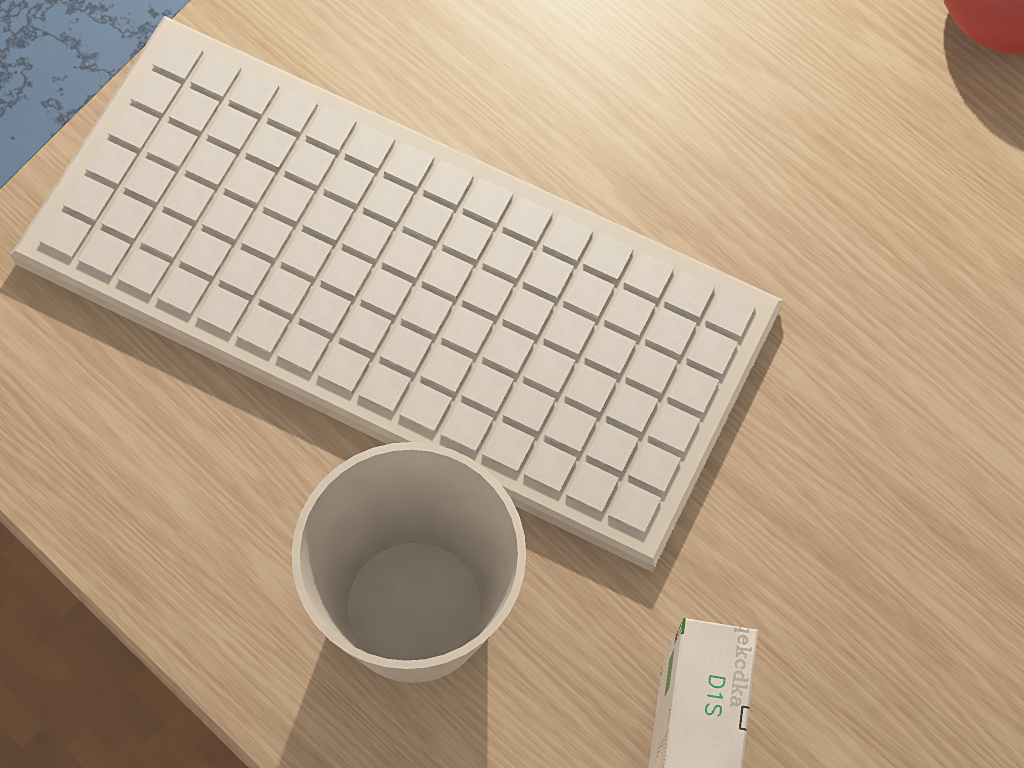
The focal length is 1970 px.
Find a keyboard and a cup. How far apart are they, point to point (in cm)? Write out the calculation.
Keyboard: at (403, 287), depth ≈ 82.5 cm
Cup: at (409, 558), depth ≈ 79.7 cm
Difference in the image plane ≈ 11.1 cm
Depth difference = 82.5 − 79.7 = 2.8 cm
Total distance = √(difference in the image plane² + depth difference²) = √(11.1² + 2.8²) = 11.4 cm
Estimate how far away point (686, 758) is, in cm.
69.5
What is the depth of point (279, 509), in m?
0.807
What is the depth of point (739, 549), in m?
0.806
